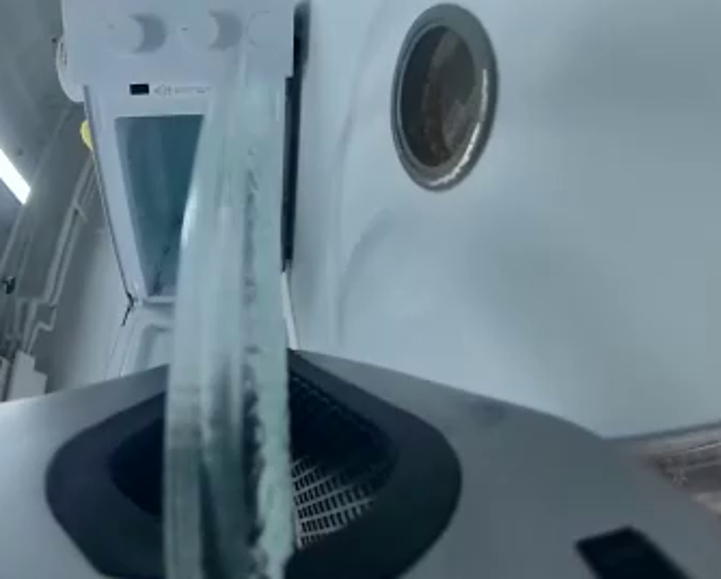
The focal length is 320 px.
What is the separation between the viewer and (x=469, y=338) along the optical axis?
110 mm

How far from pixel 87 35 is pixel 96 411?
33.9 cm

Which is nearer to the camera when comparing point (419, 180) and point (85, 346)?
point (419, 180)

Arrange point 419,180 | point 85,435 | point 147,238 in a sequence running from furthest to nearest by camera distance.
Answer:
1. point 147,238
2. point 419,180
3. point 85,435

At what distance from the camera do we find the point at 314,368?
0.10 m

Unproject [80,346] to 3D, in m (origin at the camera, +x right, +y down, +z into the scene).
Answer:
(-2.692, 0.761, 2.568)

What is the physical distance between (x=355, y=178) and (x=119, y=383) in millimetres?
166

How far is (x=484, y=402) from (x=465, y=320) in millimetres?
31

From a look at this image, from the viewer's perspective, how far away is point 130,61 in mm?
208

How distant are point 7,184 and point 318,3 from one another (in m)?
3.03

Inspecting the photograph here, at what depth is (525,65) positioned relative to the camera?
0.07 meters

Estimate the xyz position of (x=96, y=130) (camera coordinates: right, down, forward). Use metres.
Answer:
(-0.292, -0.167, 0.253)

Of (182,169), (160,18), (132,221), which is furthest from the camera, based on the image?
(182,169)

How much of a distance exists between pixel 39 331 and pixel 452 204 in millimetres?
3743

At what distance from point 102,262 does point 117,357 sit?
353.0cm

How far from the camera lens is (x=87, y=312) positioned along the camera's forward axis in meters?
2.67

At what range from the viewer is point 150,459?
0.07 metres

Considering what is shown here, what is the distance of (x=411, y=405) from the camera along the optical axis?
0.09 metres

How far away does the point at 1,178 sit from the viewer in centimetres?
141.9

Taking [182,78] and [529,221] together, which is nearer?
[529,221]

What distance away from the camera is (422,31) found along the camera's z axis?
10.0cm

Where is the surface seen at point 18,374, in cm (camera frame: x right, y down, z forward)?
(-278.2, 98.0, 189.0)

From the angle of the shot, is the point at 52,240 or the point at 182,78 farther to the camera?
the point at 52,240
